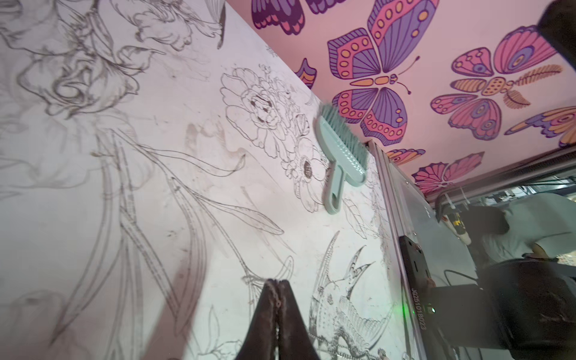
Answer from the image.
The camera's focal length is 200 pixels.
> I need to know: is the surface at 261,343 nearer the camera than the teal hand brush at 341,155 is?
yes
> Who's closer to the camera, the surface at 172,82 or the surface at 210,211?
the surface at 210,211
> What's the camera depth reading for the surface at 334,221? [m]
0.232 m
